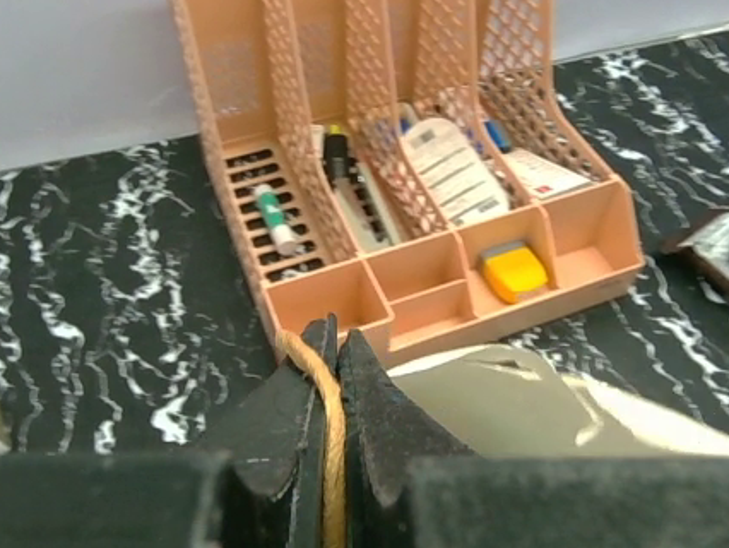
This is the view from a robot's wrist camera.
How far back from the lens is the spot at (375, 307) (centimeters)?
about 52.4 cm
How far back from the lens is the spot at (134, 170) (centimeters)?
about 71.4 cm
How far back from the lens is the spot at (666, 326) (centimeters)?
about 59.8 cm
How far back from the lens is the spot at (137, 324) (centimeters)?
about 59.5 cm
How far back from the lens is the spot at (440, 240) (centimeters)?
about 54.5 cm
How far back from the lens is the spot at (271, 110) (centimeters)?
about 70.2 cm
